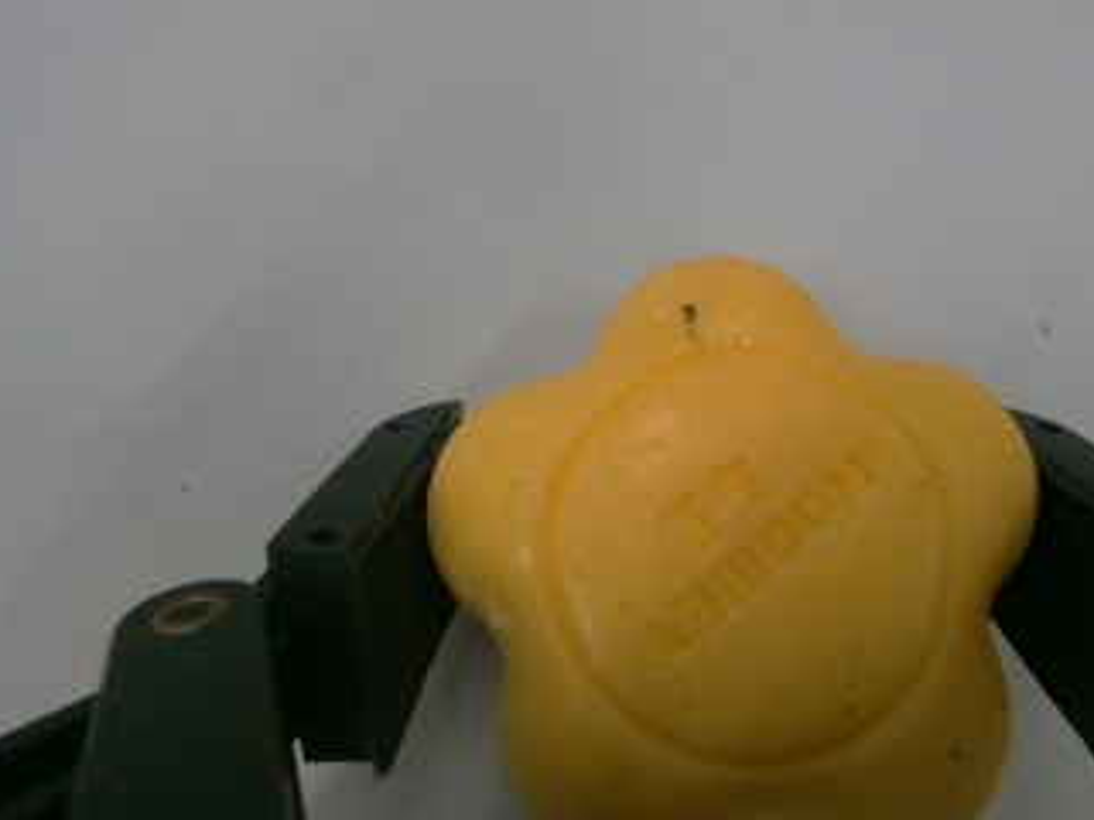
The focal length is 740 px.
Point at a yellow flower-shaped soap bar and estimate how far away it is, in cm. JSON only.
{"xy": [736, 503], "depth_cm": 6.3}
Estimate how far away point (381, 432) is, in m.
0.084
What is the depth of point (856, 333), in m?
0.111
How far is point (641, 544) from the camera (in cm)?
6.4
